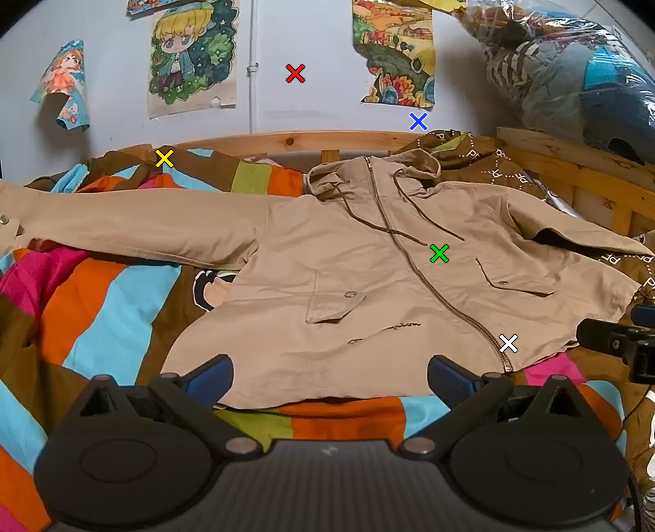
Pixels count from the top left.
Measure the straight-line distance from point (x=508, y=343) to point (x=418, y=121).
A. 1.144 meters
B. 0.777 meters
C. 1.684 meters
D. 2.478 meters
B
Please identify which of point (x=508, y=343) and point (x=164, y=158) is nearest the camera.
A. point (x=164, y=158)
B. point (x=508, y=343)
B
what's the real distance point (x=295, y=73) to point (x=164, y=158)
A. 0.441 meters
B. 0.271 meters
A
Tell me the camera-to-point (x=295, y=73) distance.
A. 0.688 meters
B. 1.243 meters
A
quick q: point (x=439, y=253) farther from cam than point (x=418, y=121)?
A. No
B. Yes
A
